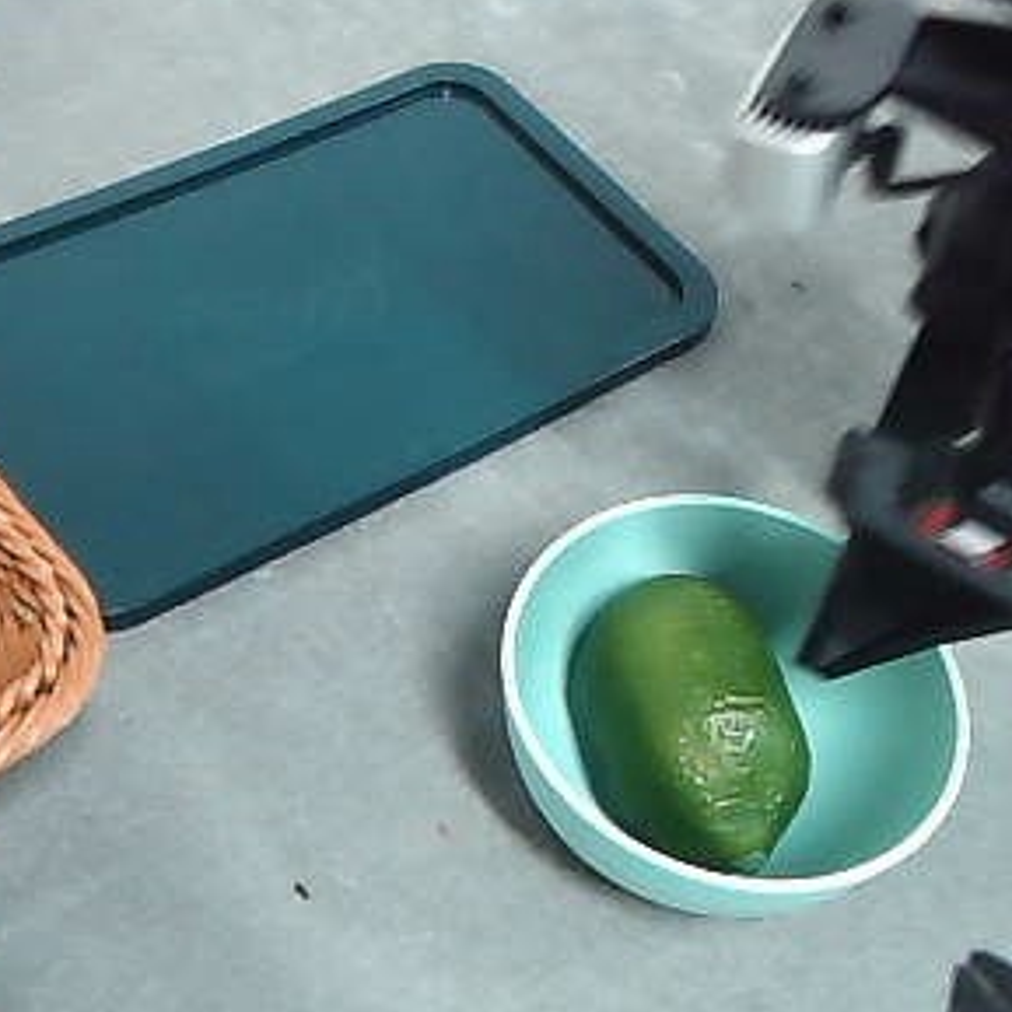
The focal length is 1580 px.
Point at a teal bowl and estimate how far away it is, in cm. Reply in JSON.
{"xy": [884, 726], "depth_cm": 42.8}
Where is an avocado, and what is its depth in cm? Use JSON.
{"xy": [688, 730], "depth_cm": 40.9}
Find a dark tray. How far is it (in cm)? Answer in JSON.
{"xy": [215, 358], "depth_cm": 52.5}
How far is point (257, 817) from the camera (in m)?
0.434
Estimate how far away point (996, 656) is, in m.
0.488
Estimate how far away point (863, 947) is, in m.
0.429
